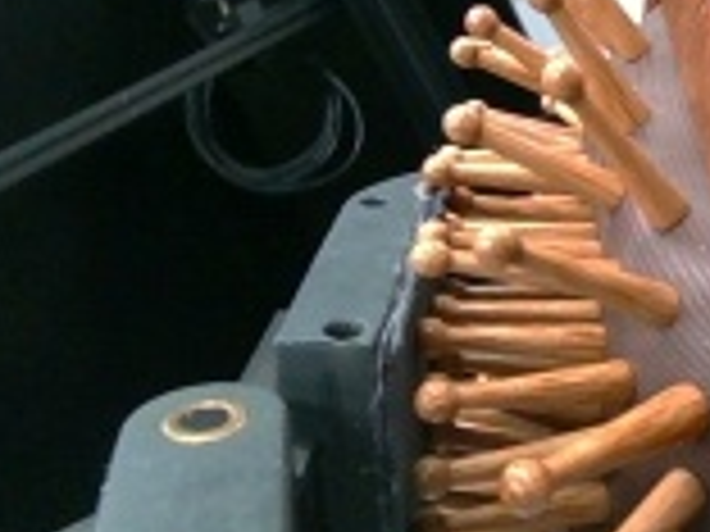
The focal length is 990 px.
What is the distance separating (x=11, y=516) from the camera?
1.325 meters

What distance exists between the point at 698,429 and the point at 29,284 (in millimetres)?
1342

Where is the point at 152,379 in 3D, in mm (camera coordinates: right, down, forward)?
(-264, 152, 1442)

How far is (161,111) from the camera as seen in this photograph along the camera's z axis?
57.45 inches

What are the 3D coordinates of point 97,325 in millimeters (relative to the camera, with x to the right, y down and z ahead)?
(-327, 74, 1402)

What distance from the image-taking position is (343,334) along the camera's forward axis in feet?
0.285

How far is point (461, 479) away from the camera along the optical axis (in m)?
0.090

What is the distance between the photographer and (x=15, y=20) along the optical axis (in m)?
1.354

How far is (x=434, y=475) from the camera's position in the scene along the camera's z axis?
0.298 ft

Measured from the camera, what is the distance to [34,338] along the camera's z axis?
1352 millimetres

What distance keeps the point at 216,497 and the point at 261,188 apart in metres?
1.468

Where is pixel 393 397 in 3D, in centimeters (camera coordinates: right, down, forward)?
(0.4, 1.1, 8.6)

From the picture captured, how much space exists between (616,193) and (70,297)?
134.2 cm

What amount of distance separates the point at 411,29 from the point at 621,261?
57.77 inches

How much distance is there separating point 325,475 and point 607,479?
2.5cm

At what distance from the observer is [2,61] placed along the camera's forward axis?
52.84 inches

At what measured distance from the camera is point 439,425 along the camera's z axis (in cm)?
9.3
